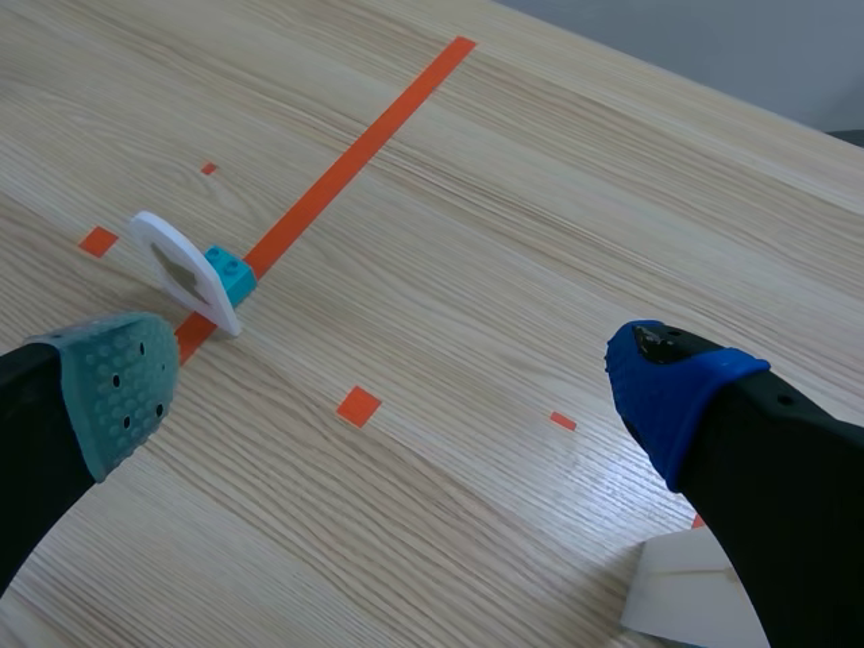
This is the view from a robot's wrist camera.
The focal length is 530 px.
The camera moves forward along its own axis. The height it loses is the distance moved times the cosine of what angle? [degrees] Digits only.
26
